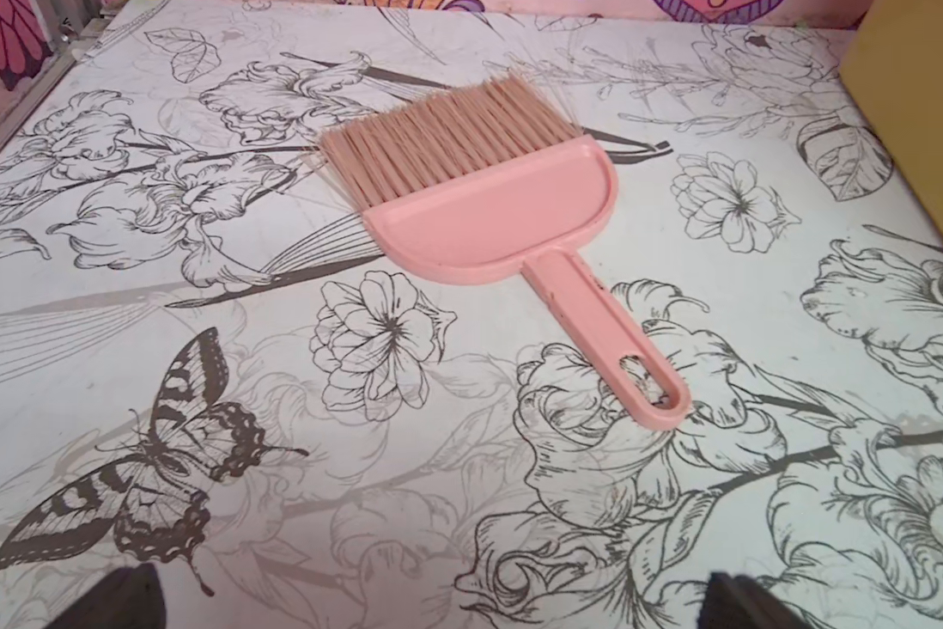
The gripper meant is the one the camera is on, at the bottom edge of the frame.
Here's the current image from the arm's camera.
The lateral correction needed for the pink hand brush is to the right.
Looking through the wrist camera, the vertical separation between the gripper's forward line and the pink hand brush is 0.2 centimetres up.
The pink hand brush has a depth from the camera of 26.6 centimetres.
